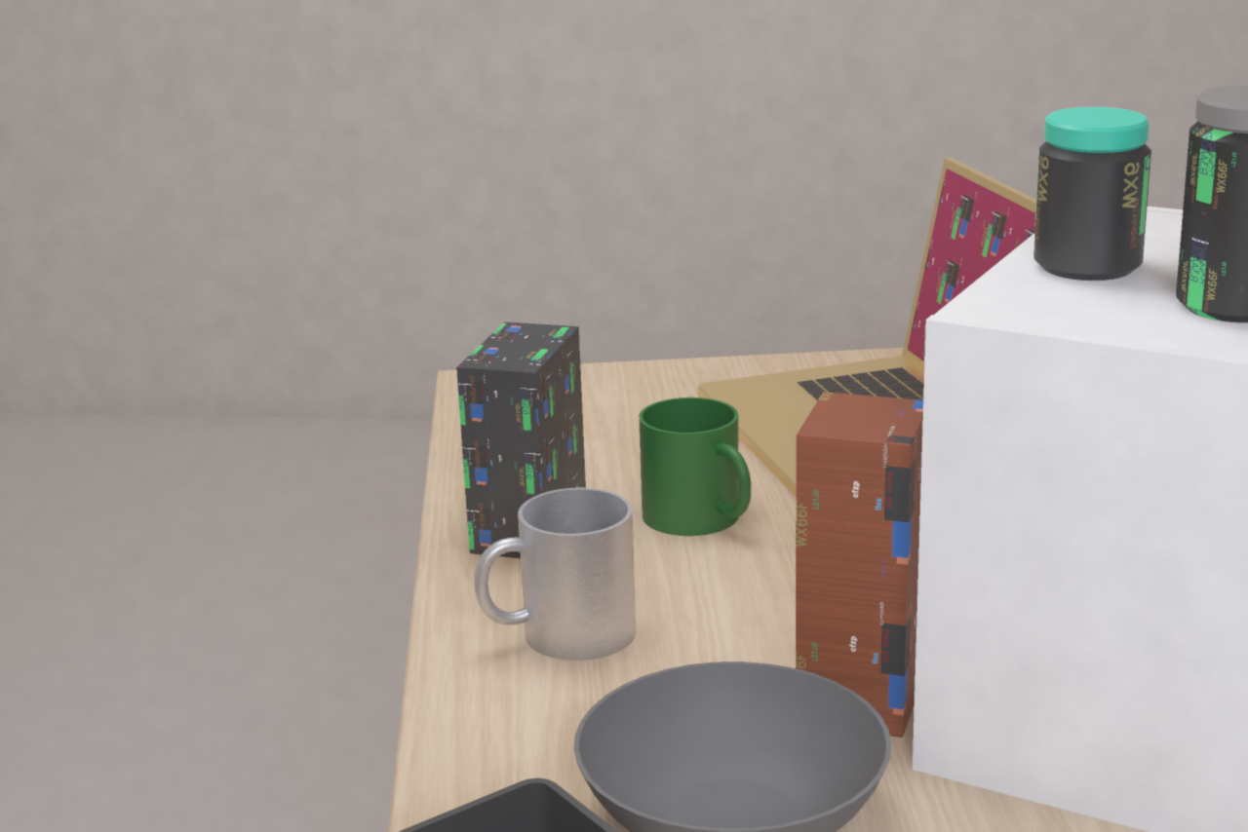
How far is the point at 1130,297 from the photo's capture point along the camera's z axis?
1.077m

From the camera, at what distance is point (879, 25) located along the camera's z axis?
3532 mm

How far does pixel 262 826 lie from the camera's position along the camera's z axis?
254.4 cm

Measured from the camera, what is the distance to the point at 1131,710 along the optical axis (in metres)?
1.069

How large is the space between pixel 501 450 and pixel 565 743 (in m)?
0.301

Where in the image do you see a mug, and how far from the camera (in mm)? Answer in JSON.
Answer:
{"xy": [570, 574], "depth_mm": 1280}

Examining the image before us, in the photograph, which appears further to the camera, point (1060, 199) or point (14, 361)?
point (14, 361)

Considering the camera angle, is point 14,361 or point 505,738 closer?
point 505,738

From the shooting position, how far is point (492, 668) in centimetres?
129.9

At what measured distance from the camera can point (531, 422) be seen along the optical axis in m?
1.413

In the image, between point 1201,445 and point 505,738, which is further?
point 505,738

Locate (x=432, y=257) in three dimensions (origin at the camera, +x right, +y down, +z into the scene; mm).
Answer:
(-401, -331, 3819)

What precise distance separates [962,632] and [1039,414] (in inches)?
6.09

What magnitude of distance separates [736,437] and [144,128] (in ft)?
8.584

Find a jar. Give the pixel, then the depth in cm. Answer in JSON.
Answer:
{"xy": [1092, 193], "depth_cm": 108.3}

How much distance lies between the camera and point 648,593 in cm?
139.9

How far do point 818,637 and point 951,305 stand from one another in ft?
0.811

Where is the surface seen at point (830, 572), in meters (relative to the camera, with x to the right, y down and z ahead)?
(0.132, 0.100, 1.168)

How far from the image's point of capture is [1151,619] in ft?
3.421
